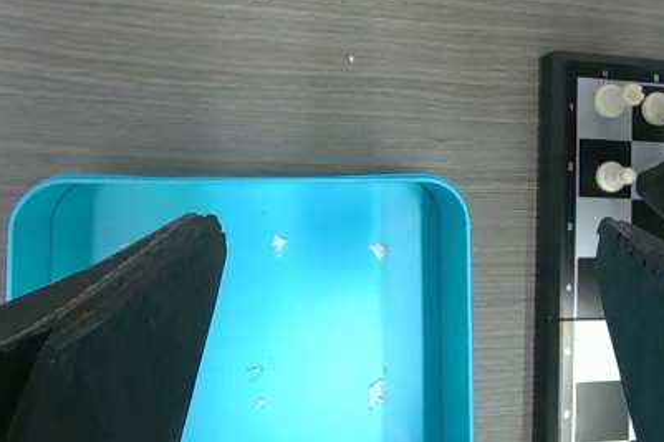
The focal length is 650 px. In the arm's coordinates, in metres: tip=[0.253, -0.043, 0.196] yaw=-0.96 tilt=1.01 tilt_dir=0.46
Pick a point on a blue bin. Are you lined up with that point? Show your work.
Blue bin: at (240, 234)
Where the gripper would land, going straight down: (325, 230)
Error right in the image ≈ -0.041 m
Error up in the image ≈ -0.002 m
Image right, in the arm's axes = (cos(yaw), sin(yaw)) = (cos(-0.96), sin(-0.96)) = (0.574, -0.819)
Image up, in the arm's axes = (-sin(yaw), cos(yaw)) = (0.819, 0.574)
Move = error right × image right + error up × image up = -0.041 × (0.574, -0.819) + (-0.002) × (0.819, 0.574) = (-0.025, 0.032) m
Goal = tip + move = (0.253, -0.043) + (-0.025, 0.032) = (0.228, -0.011) m
Length of the move = √((-0.025)² + 0.032²) = 0.041 m
Lined up (within 0.02 m)? 0.041 ≥ 0.02, so no
